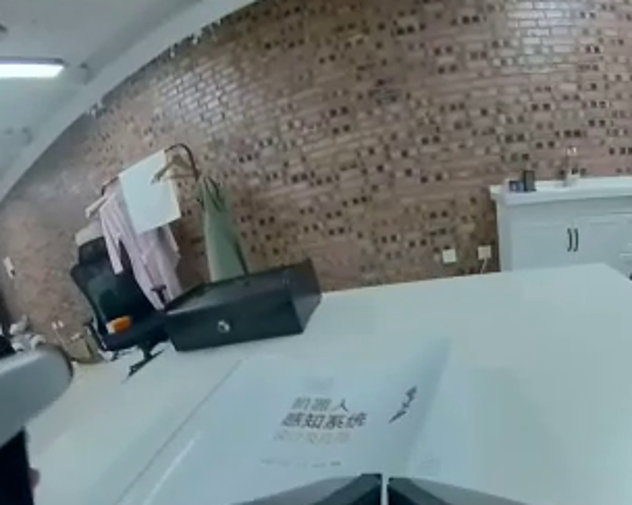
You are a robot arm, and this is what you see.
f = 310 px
1. So how far away from us is the book near (329, 408) in this picture? A rough figure will do. Tell me briefly.
That's 0.3 m.
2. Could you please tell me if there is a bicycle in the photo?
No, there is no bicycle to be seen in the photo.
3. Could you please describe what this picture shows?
A white table holds a pale book with Chinese text on its cover and a dark box, with clothes on a rack, a black office chair and a white cabinet in front of a brick wall behind it.
4. What is the distance between the camera and point (429, 219)? A rough figure will do. Tell me briefly.
Maybe 2.1 m.
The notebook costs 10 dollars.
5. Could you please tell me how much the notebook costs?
The notebook costs 10 dollars.
6. Tell me the distance from the viewpoint to point (331, 142). A rough figure will do. Tell me briefly.
Its depth is about 2.2 m.
7. I'm trying to tell which is farther from the camera, point (533, 121) or point (323, 244). Tell me briefly.
That's point (323, 244).
